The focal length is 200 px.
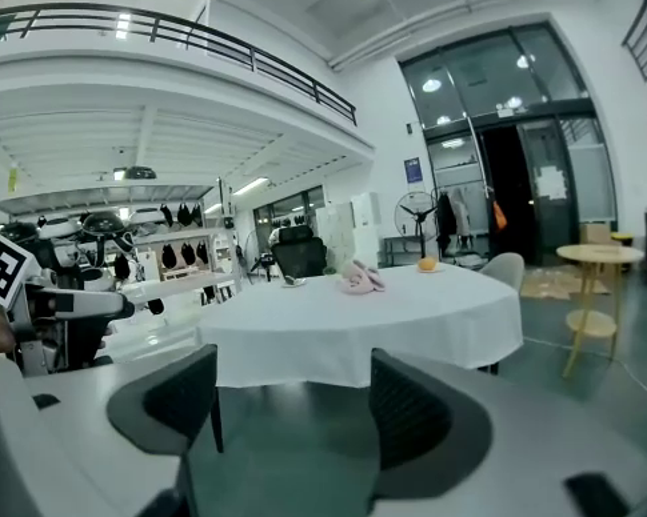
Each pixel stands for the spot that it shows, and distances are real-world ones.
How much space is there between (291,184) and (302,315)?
196.78 inches

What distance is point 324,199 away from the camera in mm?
4676

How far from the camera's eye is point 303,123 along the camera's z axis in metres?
2.25

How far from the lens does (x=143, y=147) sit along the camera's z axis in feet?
5.34

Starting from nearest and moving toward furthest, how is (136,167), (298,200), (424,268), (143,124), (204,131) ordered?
(424,268), (136,167), (143,124), (204,131), (298,200)

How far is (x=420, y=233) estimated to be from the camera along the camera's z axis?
118.40 inches

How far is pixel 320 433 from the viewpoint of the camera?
2.714 ft

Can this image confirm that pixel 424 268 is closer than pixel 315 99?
Yes

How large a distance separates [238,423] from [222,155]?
11.661ft

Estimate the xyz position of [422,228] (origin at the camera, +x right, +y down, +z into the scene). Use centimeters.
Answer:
(157.9, -46.7, 311.1)

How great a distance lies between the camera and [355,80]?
3.62 metres

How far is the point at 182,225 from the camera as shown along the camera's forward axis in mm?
1733

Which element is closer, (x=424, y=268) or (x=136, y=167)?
(x=424, y=268)

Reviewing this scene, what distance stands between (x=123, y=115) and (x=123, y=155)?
2.931ft

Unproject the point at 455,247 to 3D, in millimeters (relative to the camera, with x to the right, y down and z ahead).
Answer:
(2424, -196, 3456)

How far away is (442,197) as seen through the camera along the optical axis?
3.23m

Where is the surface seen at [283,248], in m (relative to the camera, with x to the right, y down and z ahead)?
(-0.362, -0.091, 1.798)

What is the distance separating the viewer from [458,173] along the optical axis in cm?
319.0

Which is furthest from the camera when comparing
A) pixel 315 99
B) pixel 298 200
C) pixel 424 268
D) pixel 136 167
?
pixel 298 200

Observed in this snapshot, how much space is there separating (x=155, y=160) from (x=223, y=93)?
1.84 meters

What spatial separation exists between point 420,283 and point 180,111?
267.8 centimetres

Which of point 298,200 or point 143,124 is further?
point 298,200

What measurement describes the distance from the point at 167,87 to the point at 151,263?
5276 mm
